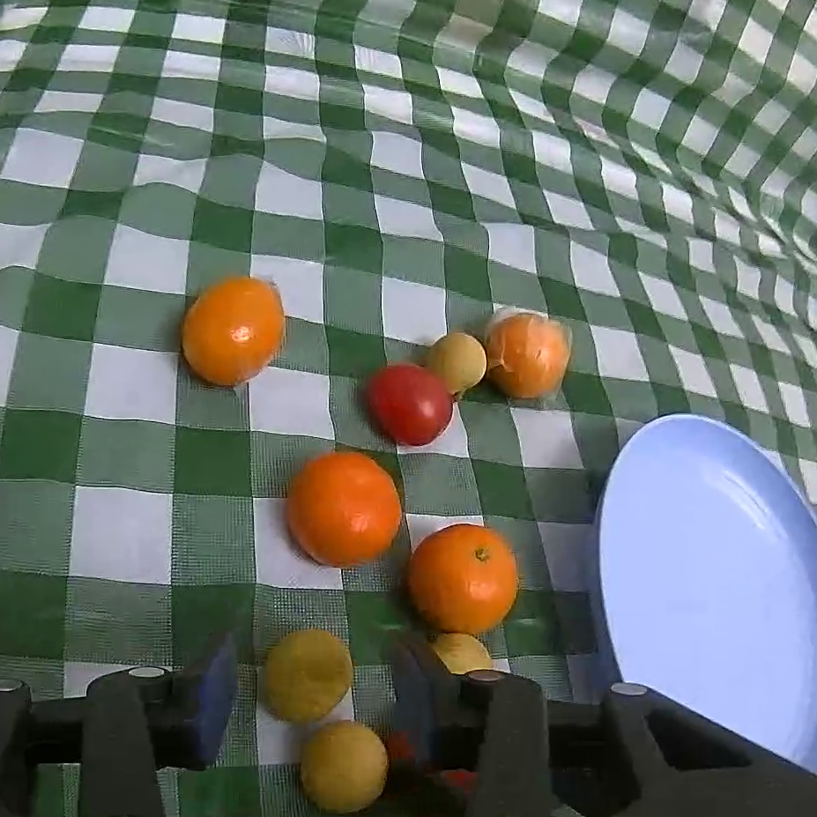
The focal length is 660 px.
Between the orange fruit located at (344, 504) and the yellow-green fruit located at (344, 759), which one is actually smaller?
yellow-green fruit
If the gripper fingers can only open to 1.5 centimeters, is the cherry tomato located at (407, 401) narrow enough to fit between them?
No
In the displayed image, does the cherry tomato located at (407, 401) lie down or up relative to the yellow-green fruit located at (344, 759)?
up
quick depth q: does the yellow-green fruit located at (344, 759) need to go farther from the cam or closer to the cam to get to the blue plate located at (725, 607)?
farther
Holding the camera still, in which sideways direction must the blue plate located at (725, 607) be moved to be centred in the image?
left
